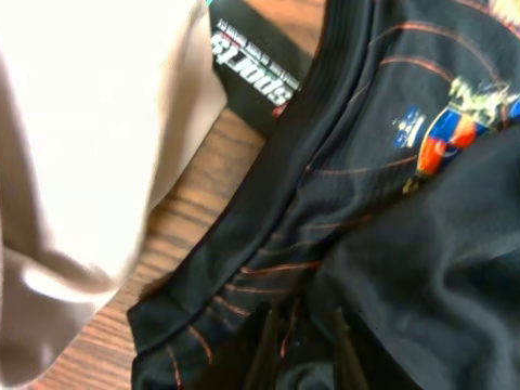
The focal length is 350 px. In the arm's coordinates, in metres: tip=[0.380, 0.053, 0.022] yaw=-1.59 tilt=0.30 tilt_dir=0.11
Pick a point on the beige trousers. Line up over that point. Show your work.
Beige trousers: at (93, 95)
Going straight down, the gripper lands at: (308, 286)
Offset right in the image ≈ -0.048 m
Offset up in the image ≈ 0.058 m
Image right, in the arm's axes = (cos(yaw), sin(yaw)) = (cos(-1.59), sin(-1.59)) = (-0.019, -1.000)
Image up, in the arm's axes = (-sin(yaw), cos(yaw)) = (1.000, -0.019)
Move = offset right * image right + offset up * image up = -0.048 * (-0.019, -1.000) + 0.058 * (1.000, -0.019) = (0.059, 0.047) m
Goal = tip + move = (0.380, 0.053) + (0.059, 0.047) = (0.439, 0.100) m
Length of the move = sqrt(0.059^2 + 0.047^2) = 0.075 m
Lined up before moving (within 0.02 m)? 0.075 >= 0.02, so no
